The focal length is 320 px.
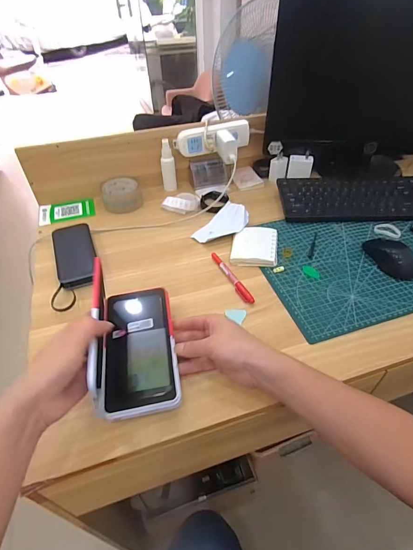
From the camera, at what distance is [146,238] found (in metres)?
0.67

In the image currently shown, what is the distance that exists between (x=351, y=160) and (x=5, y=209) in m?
2.16

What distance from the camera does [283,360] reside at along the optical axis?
375 mm

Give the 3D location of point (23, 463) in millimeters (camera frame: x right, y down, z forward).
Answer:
(-163, 167, 284)

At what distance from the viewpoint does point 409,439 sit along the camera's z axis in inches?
12.25

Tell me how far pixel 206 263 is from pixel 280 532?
875mm

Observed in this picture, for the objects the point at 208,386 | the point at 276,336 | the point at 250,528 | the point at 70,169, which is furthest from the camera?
the point at 250,528

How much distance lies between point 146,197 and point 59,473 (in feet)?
2.00

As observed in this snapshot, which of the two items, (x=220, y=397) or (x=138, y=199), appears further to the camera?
(x=138, y=199)

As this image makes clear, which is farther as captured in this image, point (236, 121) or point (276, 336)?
point (236, 121)

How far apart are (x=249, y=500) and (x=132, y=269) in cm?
85.4

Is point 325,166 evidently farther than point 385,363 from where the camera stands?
Yes

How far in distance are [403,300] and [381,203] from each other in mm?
264

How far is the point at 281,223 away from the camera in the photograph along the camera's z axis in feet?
2.23

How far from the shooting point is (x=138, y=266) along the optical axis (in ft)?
1.99

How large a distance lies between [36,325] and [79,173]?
15.13 inches

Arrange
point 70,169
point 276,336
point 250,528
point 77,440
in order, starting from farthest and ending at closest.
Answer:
point 250,528 > point 70,169 > point 276,336 > point 77,440

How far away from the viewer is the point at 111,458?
367 millimetres

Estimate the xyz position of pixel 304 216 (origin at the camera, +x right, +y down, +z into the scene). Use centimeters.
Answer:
(20.6, -12.3, 67.6)

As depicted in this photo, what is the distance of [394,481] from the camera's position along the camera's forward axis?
0.32 meters

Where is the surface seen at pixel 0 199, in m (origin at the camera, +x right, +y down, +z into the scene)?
(-1.412, -0.515, 2.249)

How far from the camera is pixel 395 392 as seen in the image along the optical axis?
97.4 centimetres

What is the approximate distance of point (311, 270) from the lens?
57.6 cm
